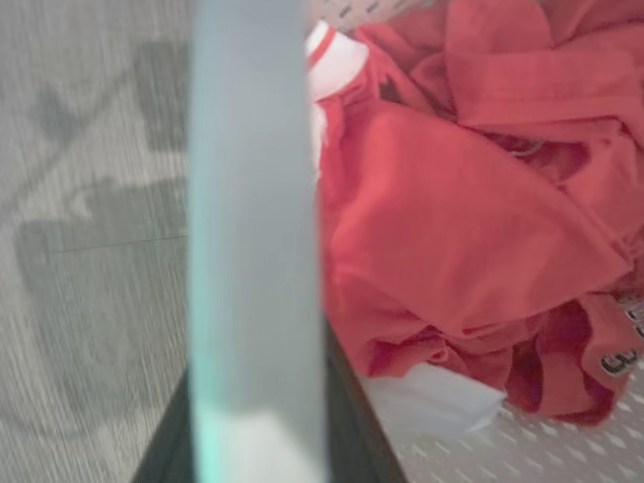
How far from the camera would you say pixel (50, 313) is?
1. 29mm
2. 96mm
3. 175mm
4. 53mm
3.
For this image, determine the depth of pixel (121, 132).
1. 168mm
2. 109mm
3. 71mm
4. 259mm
1.
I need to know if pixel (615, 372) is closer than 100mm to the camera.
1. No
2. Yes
1.
